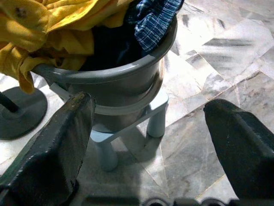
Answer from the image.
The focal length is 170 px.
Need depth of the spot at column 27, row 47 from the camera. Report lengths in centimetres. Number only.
22.6

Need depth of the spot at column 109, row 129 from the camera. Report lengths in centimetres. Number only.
49.4

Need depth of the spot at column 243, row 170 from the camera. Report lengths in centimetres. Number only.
7.0

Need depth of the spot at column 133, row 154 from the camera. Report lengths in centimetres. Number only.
71.6

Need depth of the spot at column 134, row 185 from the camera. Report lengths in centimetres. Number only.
65.6

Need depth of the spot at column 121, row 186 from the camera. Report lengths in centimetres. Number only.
65.4

